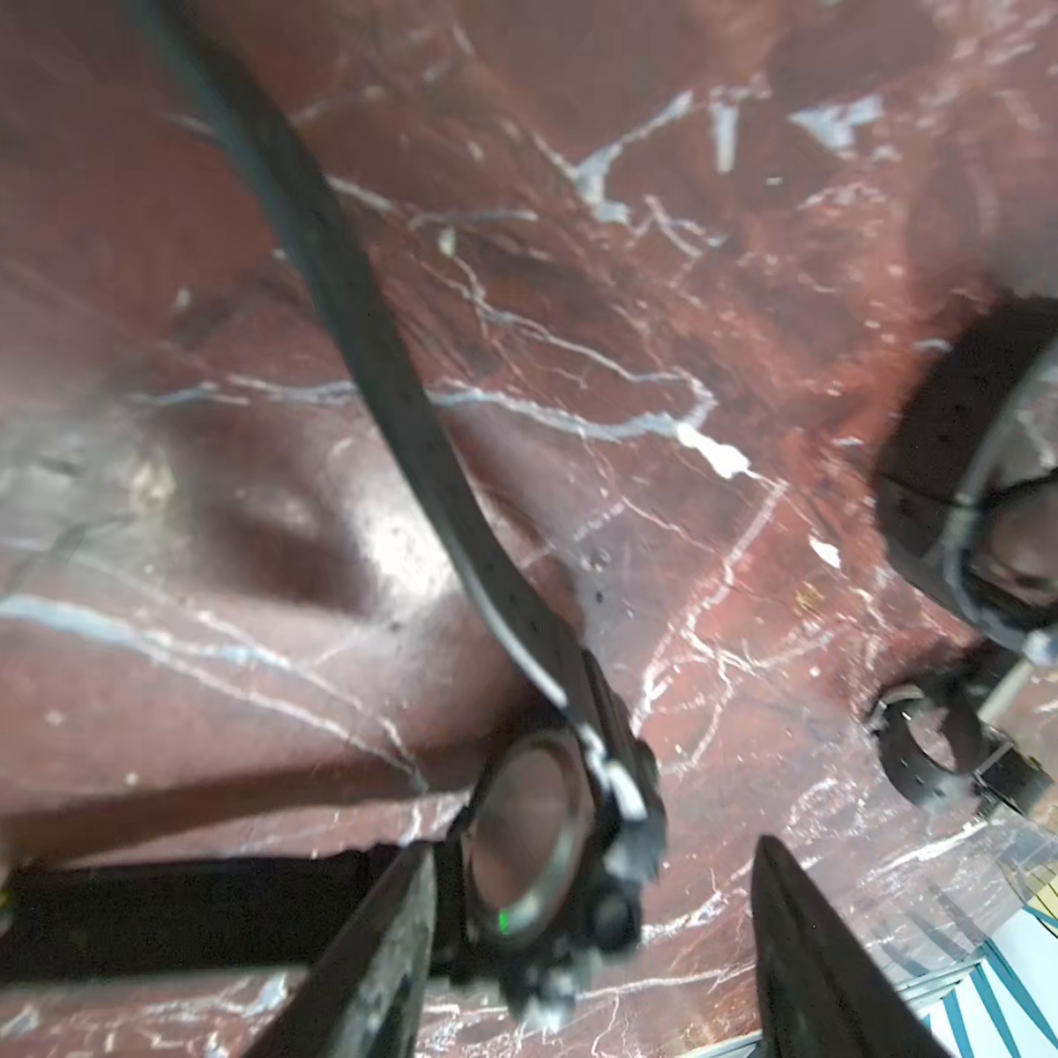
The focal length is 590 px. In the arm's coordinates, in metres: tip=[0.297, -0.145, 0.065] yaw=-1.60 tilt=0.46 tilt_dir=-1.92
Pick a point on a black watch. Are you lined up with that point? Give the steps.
Black watch: at (535, 853)
Where the gripper would land: (501, 659)
Offset right in the image ≈ -0.006 m, ignoring height (the point only appears right of the landing spot because of the viewpoint)
Offset up in the image ≈ -0.014 m
Image right, in the arm's axes = (cos(yaw), sin(yaw)) = (cos(-1.60), sin(-1.60)) = (-0.029, -1.000)
Image up, in the arm's axes = (-sin(yaw), cos(yaw)) = (1.000, -0.029)
Move = offset right × image right + offset up × image up = -0.006 × (-0.029, -1.000) + (-0.014) × (1.000, -0.029) = (-0.014, 0.006) m
Goal = tip + move = (0.297, -0.145) + (-0.014, 0.006) = (0.283, -0.139) m
Distance to move = √((-0.014)² + 0.006²) = 0.015 m
Lined up (within 0.02 m)? 0.015 < 0.02, so yes
